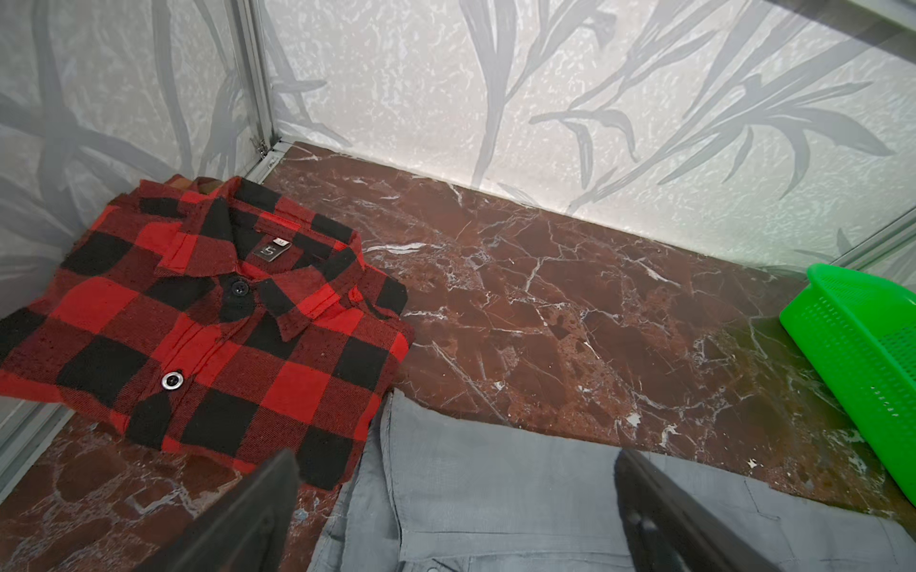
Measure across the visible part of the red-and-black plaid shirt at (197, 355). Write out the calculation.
True size: about 22.8 cm
Opposite edges: (163, 450), (259, 185)
Size in pixels = sqrt((259 - 163)^2 + (450 - 185)^2) = 282 px
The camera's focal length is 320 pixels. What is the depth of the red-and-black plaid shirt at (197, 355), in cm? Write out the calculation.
Distance from the camera = focal length * true size / size in pixels = 320 * 22.8 / 282 = 25.9 cm
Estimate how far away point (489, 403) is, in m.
0.361
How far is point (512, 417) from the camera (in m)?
0.357
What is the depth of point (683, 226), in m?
0.677
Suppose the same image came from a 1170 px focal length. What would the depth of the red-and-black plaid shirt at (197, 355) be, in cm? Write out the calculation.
Distance from the camera = focal length * true size / size in pixels = 1170 * 22.8 / 282 = 94.6 cm
